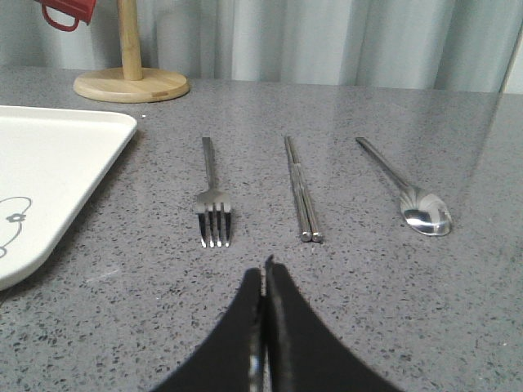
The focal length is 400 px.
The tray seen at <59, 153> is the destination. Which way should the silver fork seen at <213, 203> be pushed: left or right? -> left
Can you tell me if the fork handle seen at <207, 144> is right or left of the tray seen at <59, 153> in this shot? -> right
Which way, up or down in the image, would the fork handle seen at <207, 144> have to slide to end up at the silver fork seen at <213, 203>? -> down
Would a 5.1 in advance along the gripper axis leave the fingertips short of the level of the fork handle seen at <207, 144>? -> yep
